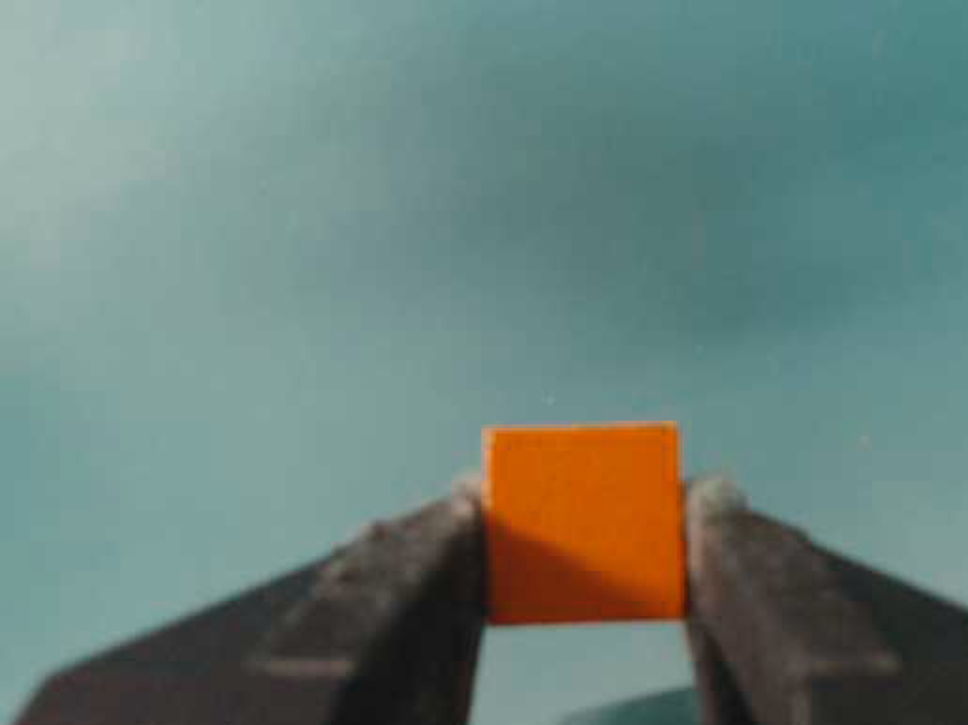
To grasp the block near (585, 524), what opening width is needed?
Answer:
2.3 centimeters
